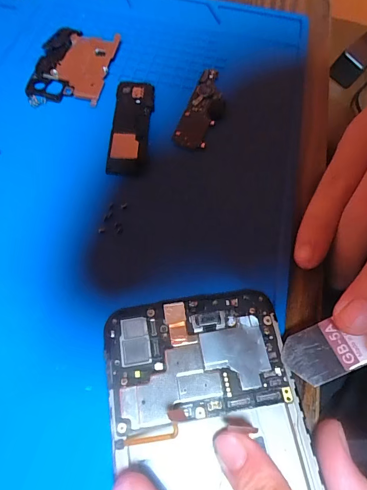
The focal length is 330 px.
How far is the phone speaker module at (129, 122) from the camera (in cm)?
18.4
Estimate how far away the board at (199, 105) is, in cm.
19.5
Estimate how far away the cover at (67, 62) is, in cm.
20.5
